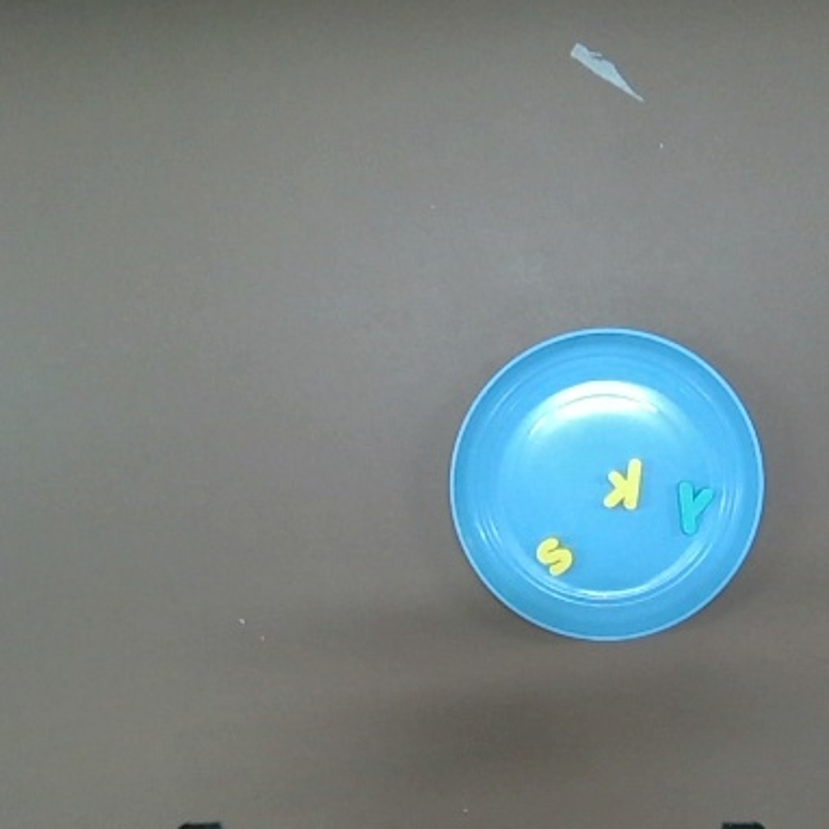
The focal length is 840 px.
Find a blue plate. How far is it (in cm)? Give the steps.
Location: (544, 429)
Endpoints: (449, 485), (767, 485)
Span in pixels = 767 - 449 = 318 px
Physical span ~ 20.1 cm
Distance from the camera = focal length * physical span / span in pixels = 840 * 20.1 / 318 = 53.1 cm
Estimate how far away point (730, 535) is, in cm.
53.9
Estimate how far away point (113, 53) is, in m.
0.53
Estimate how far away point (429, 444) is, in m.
0.55
